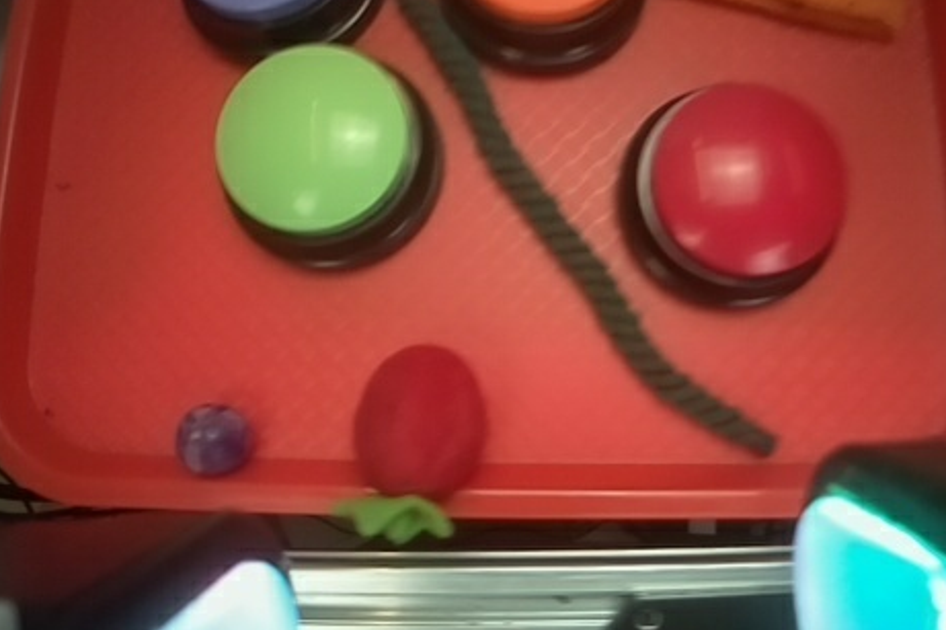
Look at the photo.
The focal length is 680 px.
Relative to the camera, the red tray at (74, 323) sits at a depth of 0.260 m.
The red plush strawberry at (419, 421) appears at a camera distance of 0.223 m.
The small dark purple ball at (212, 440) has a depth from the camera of 0.233 m.
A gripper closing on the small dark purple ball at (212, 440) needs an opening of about 0.026 m.
